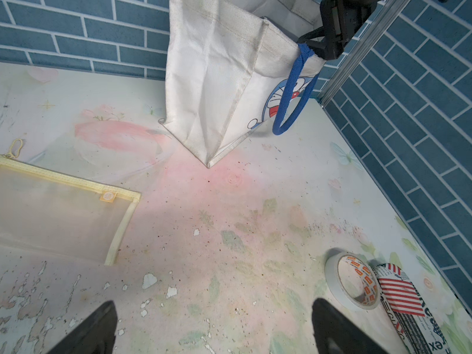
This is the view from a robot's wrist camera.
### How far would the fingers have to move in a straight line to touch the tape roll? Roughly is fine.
39 cm

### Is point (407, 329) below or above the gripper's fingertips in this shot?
below

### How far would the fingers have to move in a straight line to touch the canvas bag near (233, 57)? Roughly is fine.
29 cm

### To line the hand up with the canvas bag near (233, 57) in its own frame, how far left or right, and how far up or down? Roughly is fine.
3 cm right and 12 cm up

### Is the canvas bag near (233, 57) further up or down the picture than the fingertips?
up

